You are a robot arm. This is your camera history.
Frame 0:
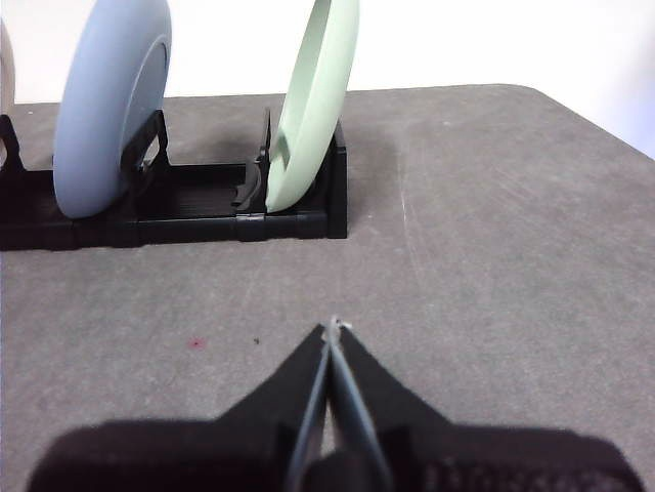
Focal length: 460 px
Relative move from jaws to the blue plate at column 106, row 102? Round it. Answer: Approximately 15 centimetres left, 5 centimetres up and 19 centimetres forward.
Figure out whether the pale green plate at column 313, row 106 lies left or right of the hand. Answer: Pretty sure it's left.
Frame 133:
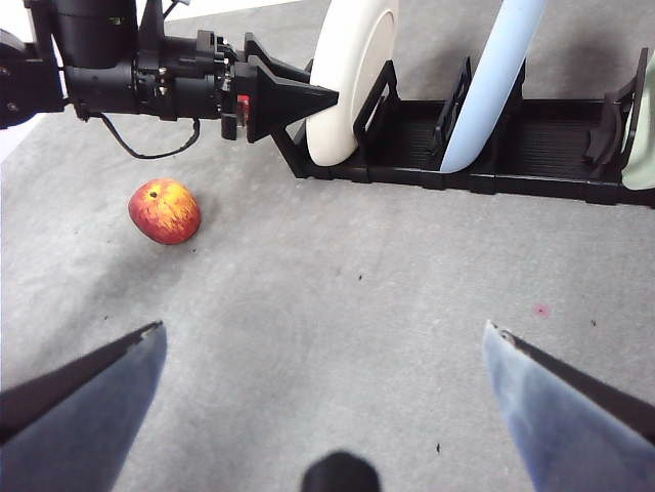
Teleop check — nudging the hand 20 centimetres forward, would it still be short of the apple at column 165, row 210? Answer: yes
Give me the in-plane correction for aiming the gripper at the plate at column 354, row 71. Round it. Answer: Roughly 2 centimetres right and 7 centimetres up.
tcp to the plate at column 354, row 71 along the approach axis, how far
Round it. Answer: Close to 31 centimetres.
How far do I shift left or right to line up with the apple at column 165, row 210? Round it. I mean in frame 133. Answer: Should be 19 centimetres left.
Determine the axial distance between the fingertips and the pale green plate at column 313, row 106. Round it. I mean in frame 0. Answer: 19 centimetres more.
